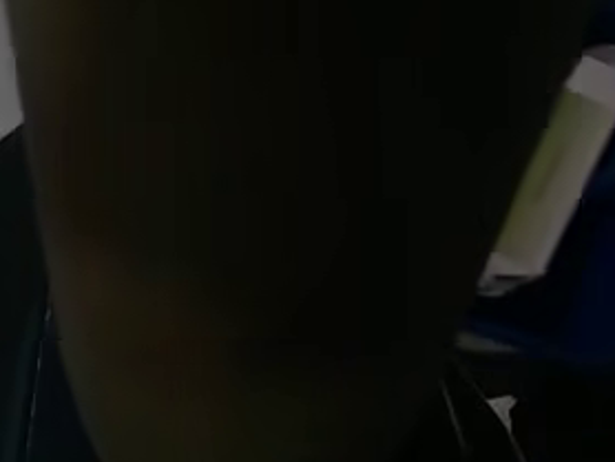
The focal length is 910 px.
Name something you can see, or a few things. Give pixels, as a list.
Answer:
- white tube (565, 173)

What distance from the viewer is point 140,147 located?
51mm

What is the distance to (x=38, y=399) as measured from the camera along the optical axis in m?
0.069

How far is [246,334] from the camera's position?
0.060 m

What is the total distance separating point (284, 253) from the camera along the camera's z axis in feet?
0.179

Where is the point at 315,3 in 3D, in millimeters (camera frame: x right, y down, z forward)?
(0, -11, 45)

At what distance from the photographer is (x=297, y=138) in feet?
0.162

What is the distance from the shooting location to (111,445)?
0.065m

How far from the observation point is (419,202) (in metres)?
0.054

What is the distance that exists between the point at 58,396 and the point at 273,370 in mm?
19

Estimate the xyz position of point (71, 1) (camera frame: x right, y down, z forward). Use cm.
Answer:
(-1.3, -1.2, 4.6)

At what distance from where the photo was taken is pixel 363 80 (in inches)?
1.88
